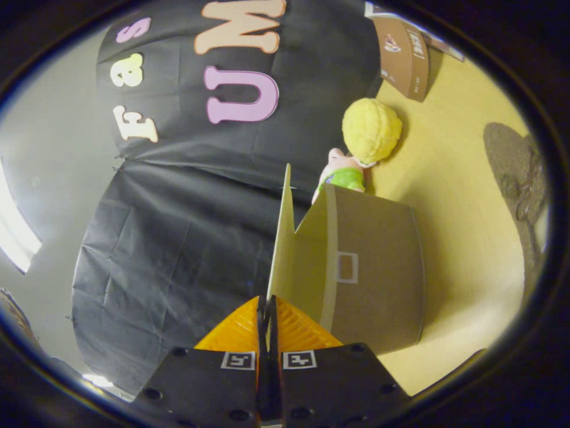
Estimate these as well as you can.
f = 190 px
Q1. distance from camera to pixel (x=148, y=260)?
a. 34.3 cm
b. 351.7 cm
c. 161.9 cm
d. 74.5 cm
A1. d. 74.5 cm

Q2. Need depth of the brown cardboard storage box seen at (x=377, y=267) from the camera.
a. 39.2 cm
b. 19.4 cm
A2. b. 19.4 cm

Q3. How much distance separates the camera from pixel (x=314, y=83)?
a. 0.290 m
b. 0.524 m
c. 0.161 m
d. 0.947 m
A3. b. 0.524 m

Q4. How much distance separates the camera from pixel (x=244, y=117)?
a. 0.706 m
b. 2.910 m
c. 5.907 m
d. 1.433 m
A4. a. 0.706 m

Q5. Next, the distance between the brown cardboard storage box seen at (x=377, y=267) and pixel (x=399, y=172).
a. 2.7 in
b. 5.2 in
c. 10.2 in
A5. c. 10.2 in

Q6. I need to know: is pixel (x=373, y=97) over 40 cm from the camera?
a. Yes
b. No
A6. a. Yes

